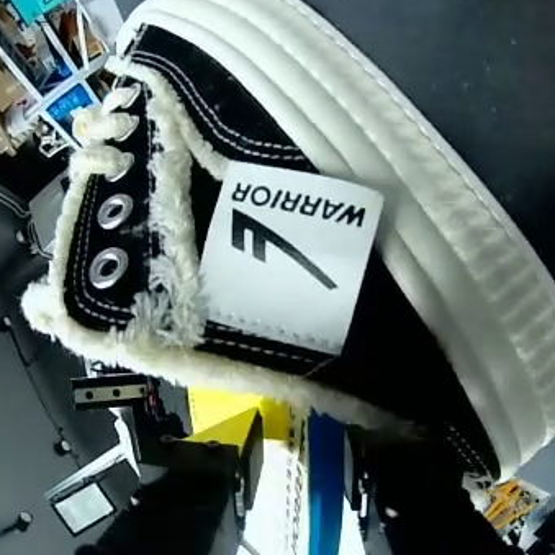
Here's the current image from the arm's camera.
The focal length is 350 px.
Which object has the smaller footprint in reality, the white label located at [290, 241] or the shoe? The white label.
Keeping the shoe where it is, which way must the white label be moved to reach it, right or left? Right.
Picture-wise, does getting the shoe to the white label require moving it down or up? Up.
